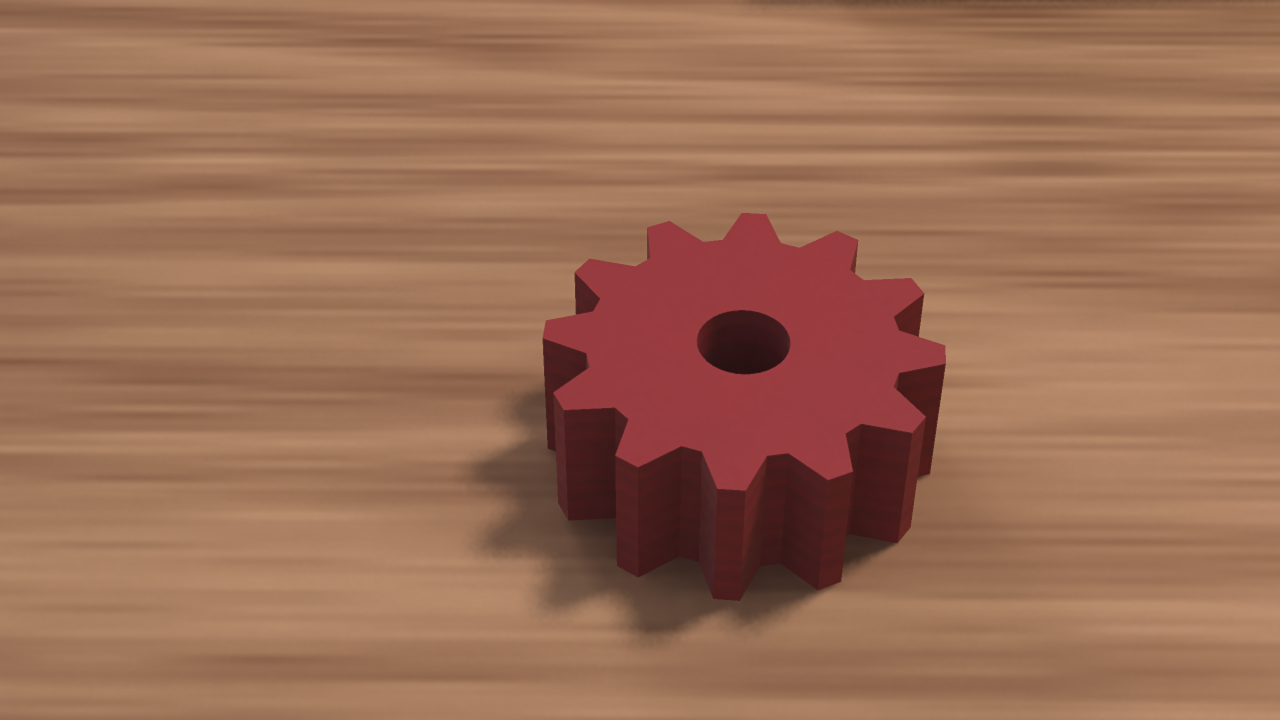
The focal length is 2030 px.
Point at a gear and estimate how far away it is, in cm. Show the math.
Pixel: (741, 435)
Edges: (546, 416), (940, 397)
Size in the image = sqrt((940 - 546)**2 + (416 - 397)**2) = 394 px
Physical size ~ 5.3 cm
Depth = focal length * physical size / size in the image = 2030 * 5.3 / 394 = 27.3 cm
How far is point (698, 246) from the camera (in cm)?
28.8
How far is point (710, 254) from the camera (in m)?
0.29
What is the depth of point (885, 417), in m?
0.26
